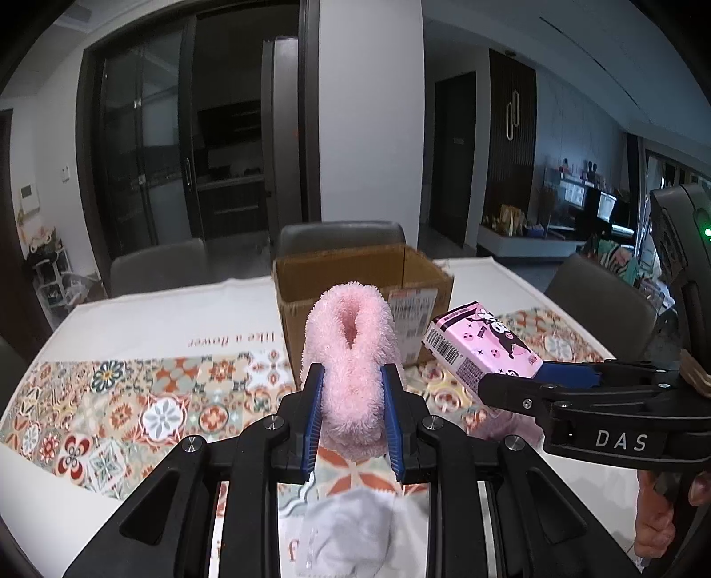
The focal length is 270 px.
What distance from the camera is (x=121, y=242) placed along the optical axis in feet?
4.275

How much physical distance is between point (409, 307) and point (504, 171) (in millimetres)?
2705

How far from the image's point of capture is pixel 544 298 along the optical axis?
0.595m

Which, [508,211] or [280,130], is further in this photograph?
[508,211]

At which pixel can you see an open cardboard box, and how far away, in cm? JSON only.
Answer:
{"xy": [341, 271], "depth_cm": 45.3}

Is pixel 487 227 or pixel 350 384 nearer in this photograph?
pixel 350 384

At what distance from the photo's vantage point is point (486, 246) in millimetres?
2435

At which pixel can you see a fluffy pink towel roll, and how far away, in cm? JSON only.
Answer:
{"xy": [350, 351], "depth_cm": 12.5}

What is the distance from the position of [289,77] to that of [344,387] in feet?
5.444

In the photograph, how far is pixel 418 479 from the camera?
6.7 centimetres

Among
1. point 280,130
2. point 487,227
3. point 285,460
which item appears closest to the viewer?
point 285,460

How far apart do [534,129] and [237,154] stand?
352.8 cm

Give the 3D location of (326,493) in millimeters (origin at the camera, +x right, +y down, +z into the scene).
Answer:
(-28, 211, 249)

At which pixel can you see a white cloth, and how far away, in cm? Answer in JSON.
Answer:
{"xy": [350, 533], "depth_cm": 20.7}

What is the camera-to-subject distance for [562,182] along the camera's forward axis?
7.491 ft

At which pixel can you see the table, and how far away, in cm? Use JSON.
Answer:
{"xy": [147, 320], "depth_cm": 52.1}

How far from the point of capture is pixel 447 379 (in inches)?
15.57

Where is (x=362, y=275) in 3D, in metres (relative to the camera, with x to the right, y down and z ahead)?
(0.018, -0.046, 0.470)

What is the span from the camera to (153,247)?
648mm

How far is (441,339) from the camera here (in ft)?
0.533

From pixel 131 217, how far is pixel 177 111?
715 millimetres
